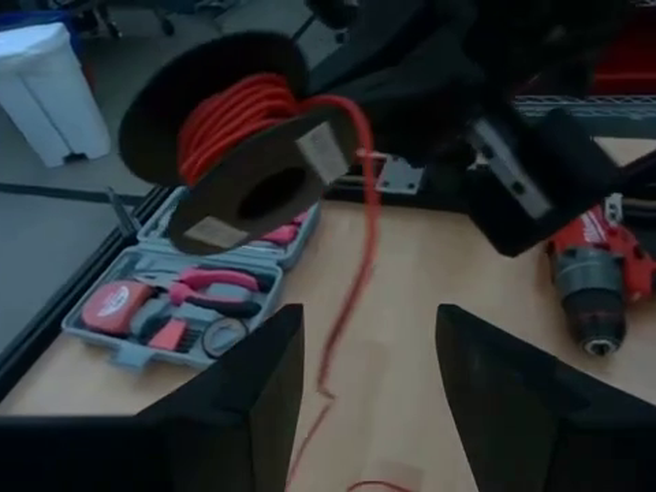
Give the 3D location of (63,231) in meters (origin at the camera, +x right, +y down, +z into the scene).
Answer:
(-1.159, -0.063, 1.939)

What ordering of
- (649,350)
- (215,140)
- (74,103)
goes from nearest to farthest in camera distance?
1. (215,140)
2. (649,350)
3. (74,103)

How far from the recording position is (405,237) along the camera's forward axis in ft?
1.63

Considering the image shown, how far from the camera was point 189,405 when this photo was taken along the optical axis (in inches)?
2.36

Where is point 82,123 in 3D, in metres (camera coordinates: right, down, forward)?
(-1.263, -0.630, 2.280)

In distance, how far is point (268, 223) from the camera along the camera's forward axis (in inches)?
5.92

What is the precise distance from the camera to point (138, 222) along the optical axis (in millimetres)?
550

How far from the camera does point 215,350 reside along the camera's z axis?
400 millimetres

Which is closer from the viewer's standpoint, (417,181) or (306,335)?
(306,335)

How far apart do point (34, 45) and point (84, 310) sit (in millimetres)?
2093

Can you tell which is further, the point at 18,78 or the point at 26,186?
the point at 26,186

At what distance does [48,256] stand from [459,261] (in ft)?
6.16

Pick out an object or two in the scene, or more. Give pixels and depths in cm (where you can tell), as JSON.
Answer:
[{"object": "loose red strand", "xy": [369, 227]}, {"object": "black spool", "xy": [241, 157], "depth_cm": 12.2}]

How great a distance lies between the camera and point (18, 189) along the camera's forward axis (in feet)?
7.40

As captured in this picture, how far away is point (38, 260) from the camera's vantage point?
1818 millimetres

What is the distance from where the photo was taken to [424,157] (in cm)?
20.6

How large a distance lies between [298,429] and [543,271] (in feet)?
0.92
